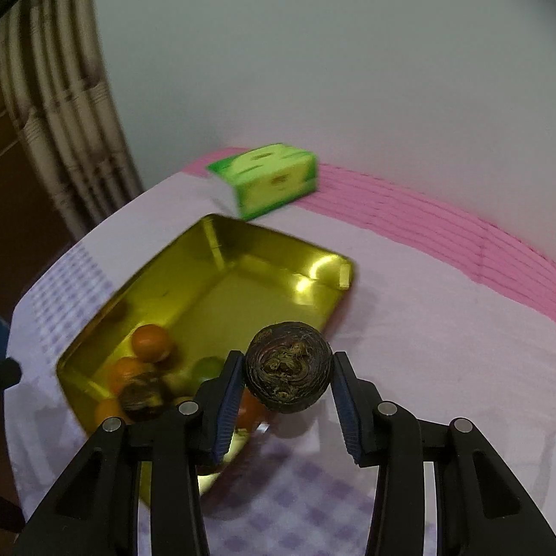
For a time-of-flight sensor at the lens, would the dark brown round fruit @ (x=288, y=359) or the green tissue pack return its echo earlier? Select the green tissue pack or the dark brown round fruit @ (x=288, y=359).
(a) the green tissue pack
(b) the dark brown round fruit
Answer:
(b)
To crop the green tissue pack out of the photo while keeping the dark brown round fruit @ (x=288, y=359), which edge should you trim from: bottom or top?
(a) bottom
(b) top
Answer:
(b)
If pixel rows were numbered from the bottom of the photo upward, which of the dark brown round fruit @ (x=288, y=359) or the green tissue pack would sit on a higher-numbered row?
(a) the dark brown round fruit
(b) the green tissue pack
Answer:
(b)
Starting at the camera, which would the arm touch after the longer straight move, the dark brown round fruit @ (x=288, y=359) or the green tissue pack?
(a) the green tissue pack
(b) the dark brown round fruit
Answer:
(a)
